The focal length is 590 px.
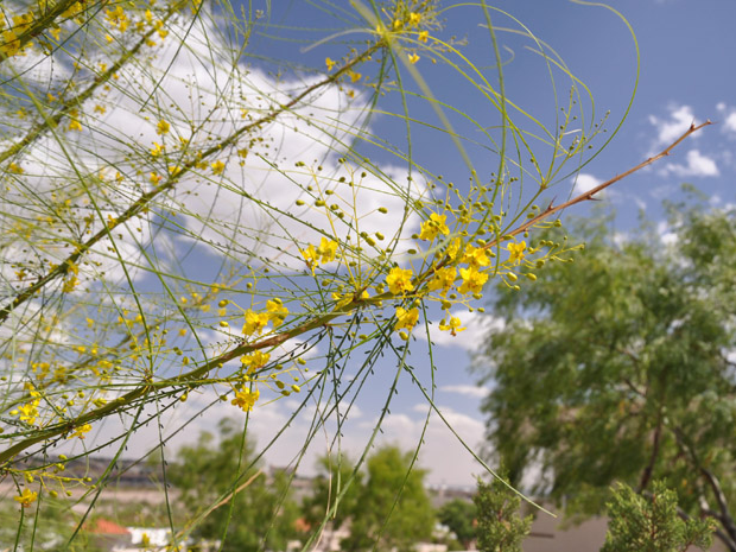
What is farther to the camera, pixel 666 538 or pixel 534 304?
pixel 534 304

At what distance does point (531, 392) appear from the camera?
583 centimetres

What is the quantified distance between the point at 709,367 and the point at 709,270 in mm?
965

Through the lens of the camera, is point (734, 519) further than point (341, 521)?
No

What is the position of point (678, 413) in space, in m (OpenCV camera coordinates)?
(2.87, 1.27, 5.37)

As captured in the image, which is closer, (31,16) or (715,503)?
(31,16)

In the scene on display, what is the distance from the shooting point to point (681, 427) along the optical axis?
5.45 meters

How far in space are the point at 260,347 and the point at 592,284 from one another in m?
5.44

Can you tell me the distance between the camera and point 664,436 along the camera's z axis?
19.0 ft

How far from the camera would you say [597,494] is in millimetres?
5348

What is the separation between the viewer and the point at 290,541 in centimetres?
1316

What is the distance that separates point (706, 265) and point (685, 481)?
6.67ft

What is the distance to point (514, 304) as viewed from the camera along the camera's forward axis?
6472 millimetres

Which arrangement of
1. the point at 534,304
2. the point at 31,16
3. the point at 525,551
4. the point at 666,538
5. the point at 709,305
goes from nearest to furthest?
1. the point at 31,16
2. the point at 666,538
3. the point at 709,305
4. the point at 534,304
5. the point at 525,551

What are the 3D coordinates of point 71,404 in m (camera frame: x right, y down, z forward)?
(-0.39, 0.17, 0.79)

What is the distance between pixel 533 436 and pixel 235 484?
6.09m

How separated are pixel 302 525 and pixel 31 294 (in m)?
13.1

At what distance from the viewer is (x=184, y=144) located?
49.2 inches

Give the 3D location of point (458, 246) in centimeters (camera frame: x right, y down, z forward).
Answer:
(10, -3, 62)

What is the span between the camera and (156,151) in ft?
3.94

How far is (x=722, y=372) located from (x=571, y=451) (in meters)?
1.62

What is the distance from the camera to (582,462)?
572cm

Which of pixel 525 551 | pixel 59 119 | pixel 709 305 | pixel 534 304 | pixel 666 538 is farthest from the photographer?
pixel 525 551
